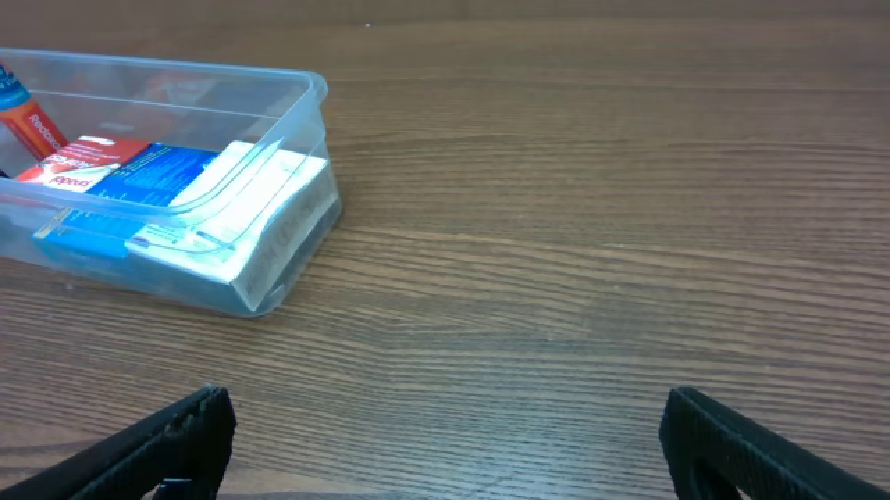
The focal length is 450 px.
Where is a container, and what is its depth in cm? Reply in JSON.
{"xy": [299, 103], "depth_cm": 25.6}
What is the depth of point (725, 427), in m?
0.074
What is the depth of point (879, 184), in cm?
30.0
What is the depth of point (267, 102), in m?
0.294
